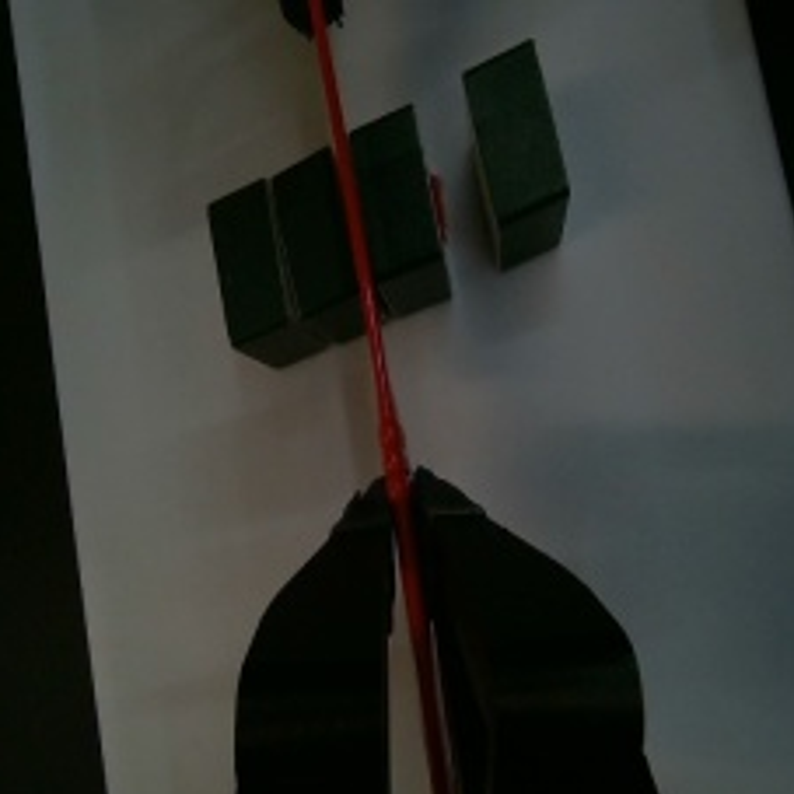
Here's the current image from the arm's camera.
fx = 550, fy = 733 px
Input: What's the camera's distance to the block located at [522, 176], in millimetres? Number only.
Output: 155
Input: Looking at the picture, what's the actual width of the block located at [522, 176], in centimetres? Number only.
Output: 2.2
